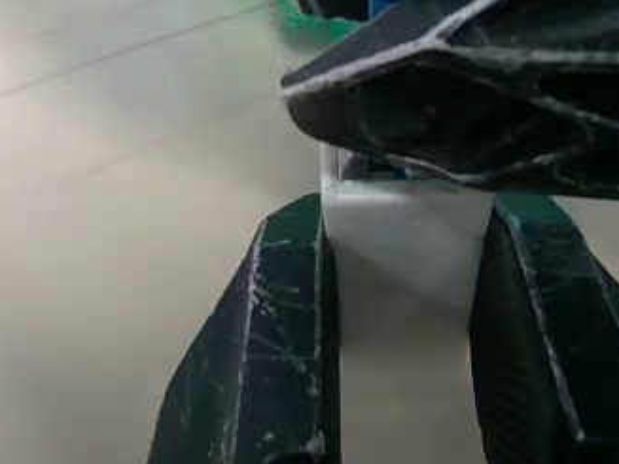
Which is at a greater distance from the camera, the surface at column 305, row 232 or the surface at column 158, row 197? -> The surface at column 158, row 197.
Compute the norm of the vector from the point located at column 406, row 243 to the surface at column 235, row 165. In mm, please. -> 74 mm.
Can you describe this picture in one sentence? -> A close-up shows scuffed, dark gripper parts around a pale, smooth, block-like object, with a light surface behind and bits of green and blue at the top.
Ranking the point located at column 406, row 243 and the surface at column 105, row 48 by distance from the camera, which comes out farther? -> The surface at column 105, row 48.
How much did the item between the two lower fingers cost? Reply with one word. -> Unknown
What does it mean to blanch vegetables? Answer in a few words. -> Boil briefly, then chill quickly
delta depth the surface at column 197, row 48 vs the surface at column 235, row 165 in mm? -> 33 mm.
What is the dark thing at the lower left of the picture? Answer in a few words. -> A scratched gripper finger
